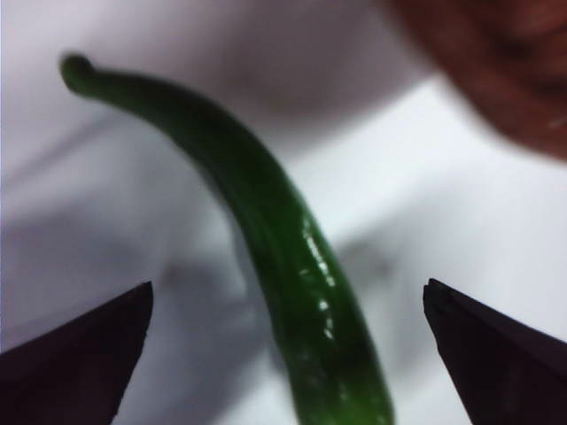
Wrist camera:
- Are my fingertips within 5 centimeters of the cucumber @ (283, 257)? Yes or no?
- Yes.
